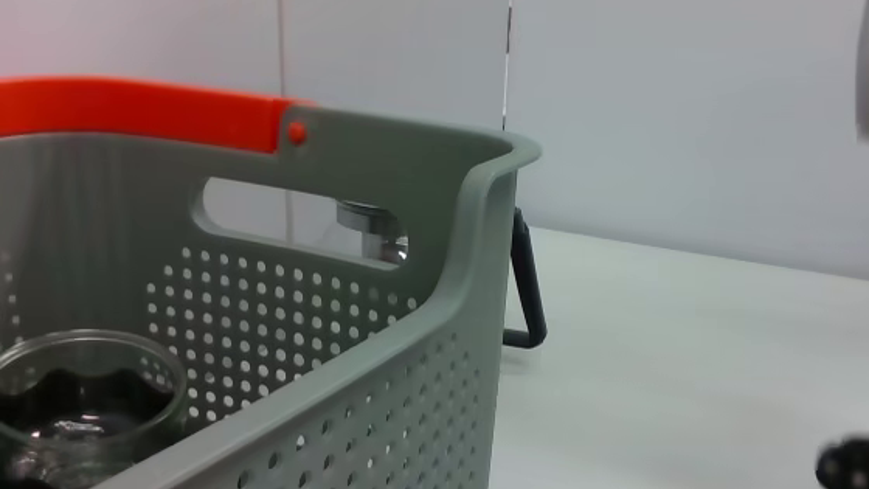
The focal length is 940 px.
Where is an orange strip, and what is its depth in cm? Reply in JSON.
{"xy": [36, 104], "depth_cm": 41.7}
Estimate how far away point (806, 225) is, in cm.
87.3
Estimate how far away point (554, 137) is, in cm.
93.8
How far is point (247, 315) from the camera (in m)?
0.436
